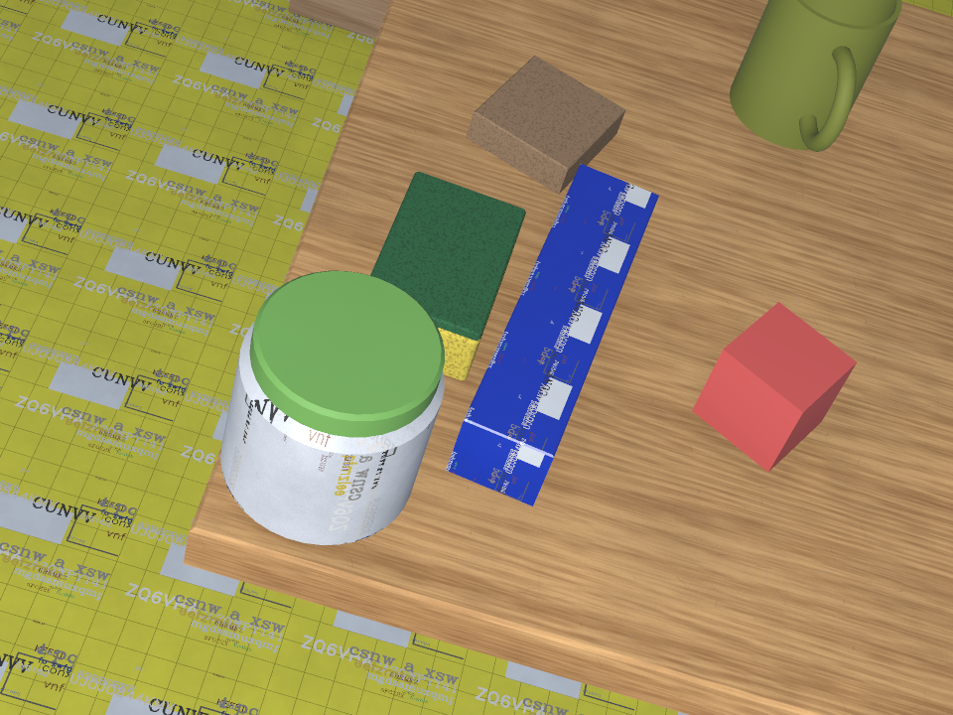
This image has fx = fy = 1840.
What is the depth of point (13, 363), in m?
1.98
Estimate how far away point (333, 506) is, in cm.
78.9
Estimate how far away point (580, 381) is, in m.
0.86
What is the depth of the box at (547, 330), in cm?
86.9
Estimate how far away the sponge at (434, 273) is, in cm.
88.3
